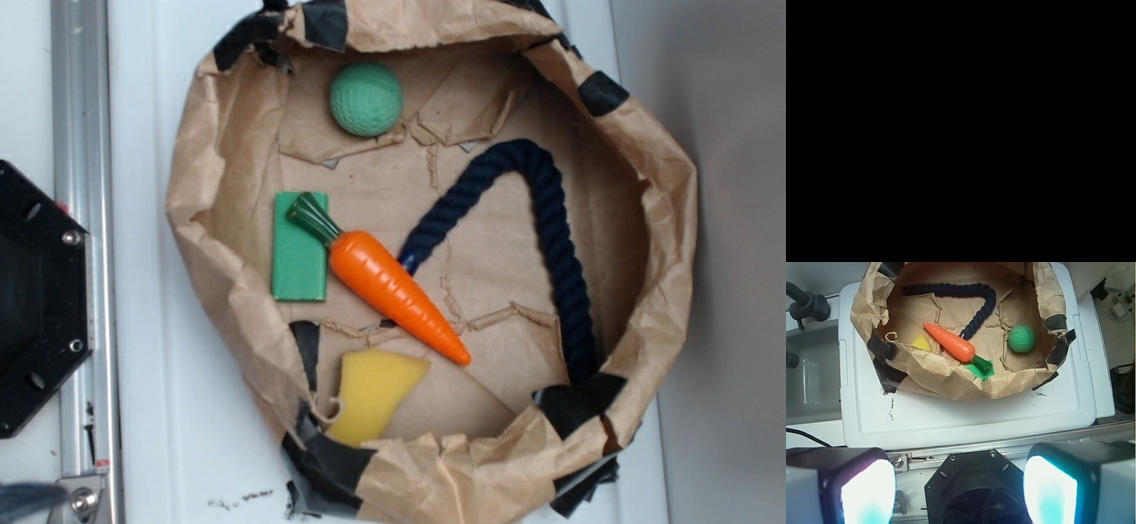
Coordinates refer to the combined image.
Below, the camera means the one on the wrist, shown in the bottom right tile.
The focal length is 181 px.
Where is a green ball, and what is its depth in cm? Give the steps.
Location: (1021, 338)
Opposite edges: (1007, 338), (1034, 338)
Apparent size = 1034 - 1007 = 27 px
True size ~ 3.9 cm
Depth = focal length * true size / apparent size = 181 * 3.9 / 27 = 26.1 cm
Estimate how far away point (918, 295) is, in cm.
29.8
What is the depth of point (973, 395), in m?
0.185
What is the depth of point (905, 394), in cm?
29.6
